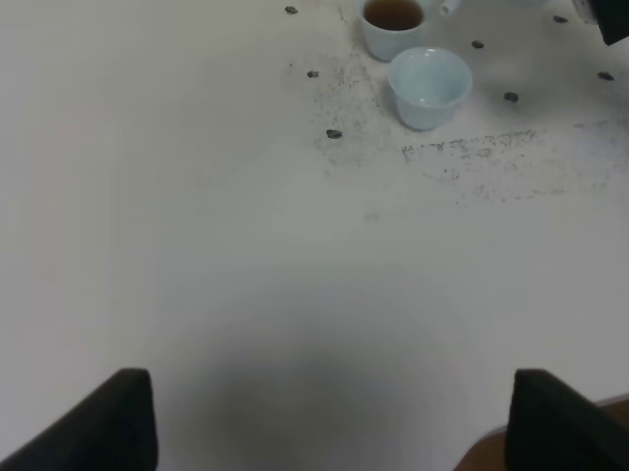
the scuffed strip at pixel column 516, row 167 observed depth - 40.7cm.
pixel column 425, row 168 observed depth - 40.5cm.
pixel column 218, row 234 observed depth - 37.2cm.
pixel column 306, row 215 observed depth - 38.2cm.
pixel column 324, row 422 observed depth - 30.6cm.
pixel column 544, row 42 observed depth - 48.1cm.
